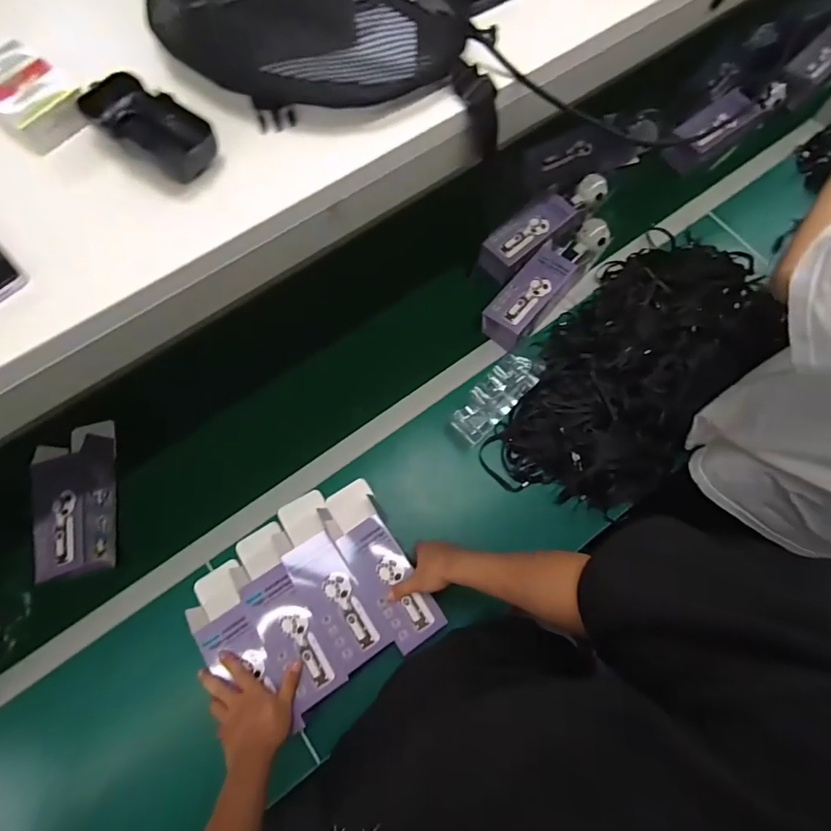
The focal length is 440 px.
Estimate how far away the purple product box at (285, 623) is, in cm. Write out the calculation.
Edges: (255, 531), (326, 697)
Actual size ≈ 27.2 cm
Apparent size = √((326 - 255)² + (697 - 531)²) = 181 px
Distance from the camera = focal length · actual size / apparent size = 440 · 27.2 / 181 = 66.1 cm
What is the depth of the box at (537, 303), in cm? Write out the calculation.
Edges: (565, 258), (490, 339)
Actual size ≈ 21.4 cm
Apparent size = √((565 - 490)² + (339 - 258)²) = 110 px
Distance from the camera = focal length · actual size / apparent size = 440 · 21.4 / 110 = 85.6 cm
